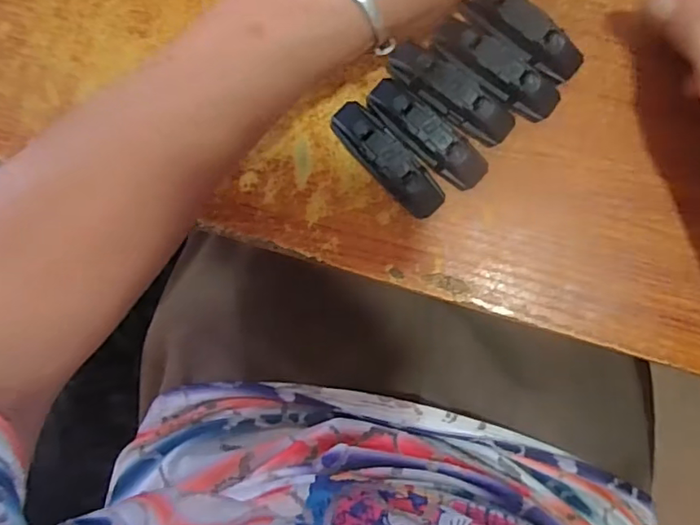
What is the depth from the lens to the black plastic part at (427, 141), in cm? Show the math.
Edge pixels: (374, 89), (480, 181)
True size parallel to the image plane: about 7.4 cm
Size in the image = sqrt((480 - 374)^2 + (181 - 89)^2) = 140 px
Focal length: about 560 px
Distance = focal length * true size / size in the image = 560 * 7.4 / 140 = 29.6 cm
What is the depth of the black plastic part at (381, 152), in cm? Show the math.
Edge pixels: (337, 110), (437, 210)
True size parallel to the image plane: about 7.4 cm
Size in the image = sqrt((437 - 337)^2 + (210 - 110)^2) = 141 px
Distance = focal length * true size / size in the image = 560 * 7.4 / 141 = 29.4 cm
